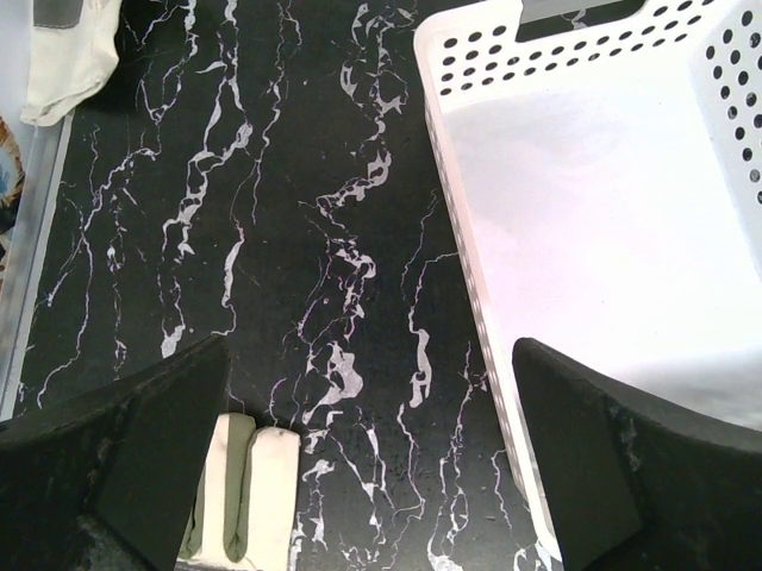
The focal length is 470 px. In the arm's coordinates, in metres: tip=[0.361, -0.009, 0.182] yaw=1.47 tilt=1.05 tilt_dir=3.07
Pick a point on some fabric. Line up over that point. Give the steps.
Fabric: pixel (75, 58)
Going straight down, the gripper lands at: (382, 362)
Error right in the image ~ -0.240 m
Error up in the image ~ 0.231 m
Image right, in the arm's axes = (cos(yaw), sin(yaw)) = (cos(1.47), sin(1.47)) = (0.101, 0.995)
Image up, in the arm's axes = (-sin(yaw), cos(yaw)) = (-0.995, 0.101)
Move = error right * image right + error up * image up = -0.240 * (0.101, 0.995) + 0.231 * (-0.995, 0.101) = (-0.254, -0.215) m
Goal = tip + move = (0.361, -0.009) + (-0.254, -0.215) = (0.107, -0.224) m
Length of the move = sqrt((-0.254)**2 + (-0.215)**2) = 0.333 m
Already lined up (within 0.02 m)? 0.333 >= 0.02, so no
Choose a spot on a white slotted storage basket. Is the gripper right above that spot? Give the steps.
White slotted storage basket: pixel (599, 151)
Going straight down, the gripper lands at: (382, 362)
Error right in the image ~ 0.152 m
Error up in the image ~ 0.146 m
Image right, in the arm's axes = (cos(yaw), sin(yaw)) = (cos(1.47), sin(1.47)) = (0.101, 0.995)
Image up, in the arm's axes = (-sin(yaw), cos(yaw)) = (-0.995, 0.101)
Move = error right * image right + error up * image up = 0.152 * (0.101, 0.995) + 0.146 * (-0.995, 0.101) = (-0.130, 0.166) m
Goal = tip + move = (0.361, -0.009) + (-0.130, 0.166) = (0.231, 0.157) m
Length of the move = sqrt((-0.130)**2 + 0.166**2) = 0.211 m
Lined up (within 0.02 m)? 0.211 >= 0.02, so no
